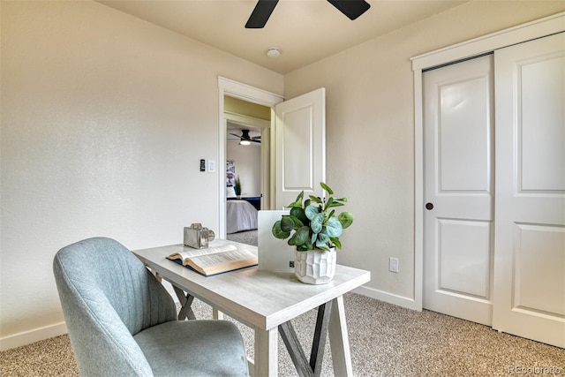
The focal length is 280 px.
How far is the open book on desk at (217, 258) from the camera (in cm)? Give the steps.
Edges: (175, 262), (255, 251)
Physical size ≈ 33.1 cm
Size in the image = √((255 - 175)² + (262 - 251)²) = 81 px
Distance from the camera = focal length · physical size / size in the image = 280 · 33.1 / 81 = 114.4 cm
